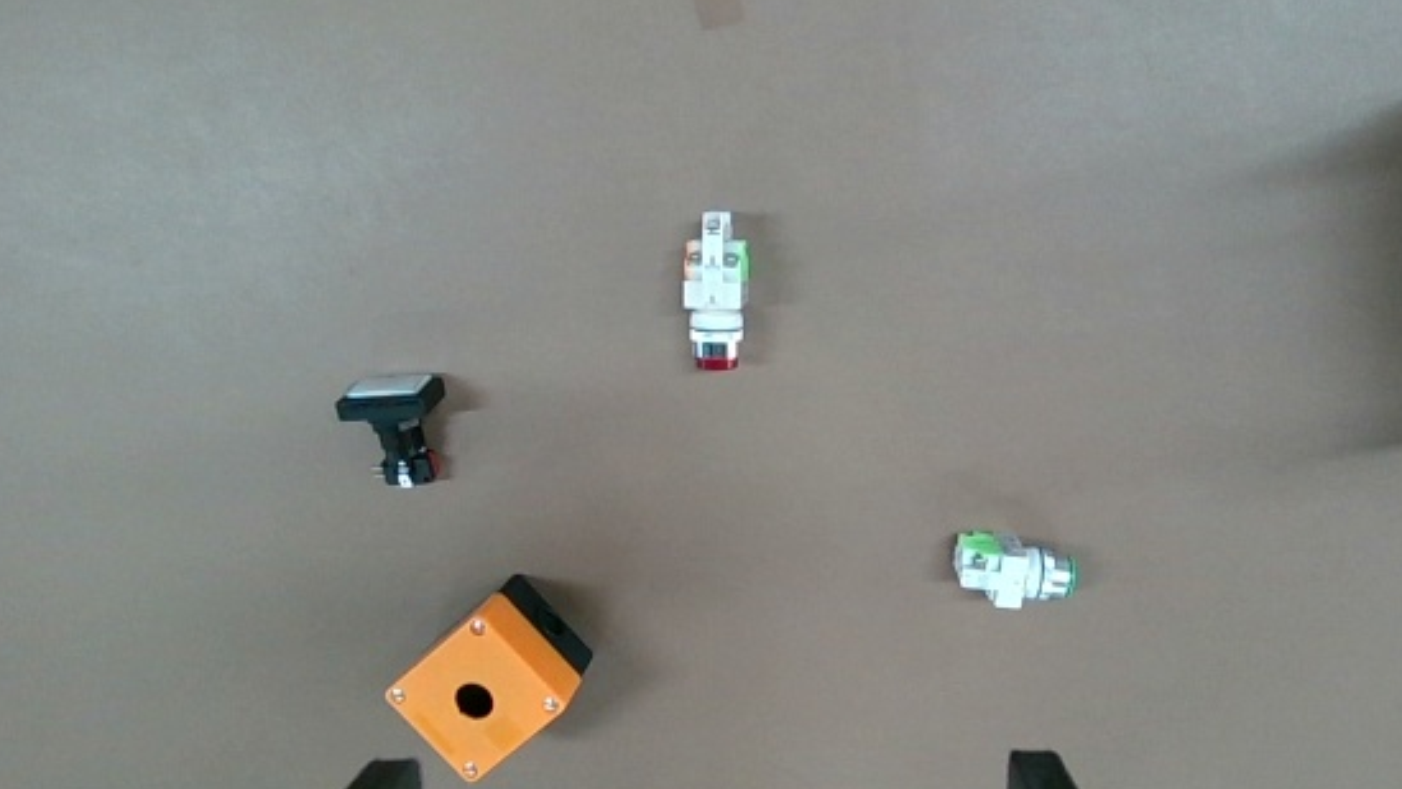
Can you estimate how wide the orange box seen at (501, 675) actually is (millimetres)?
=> Roughly 96mm.
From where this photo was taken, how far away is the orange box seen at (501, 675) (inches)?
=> Roughly 21.2in.
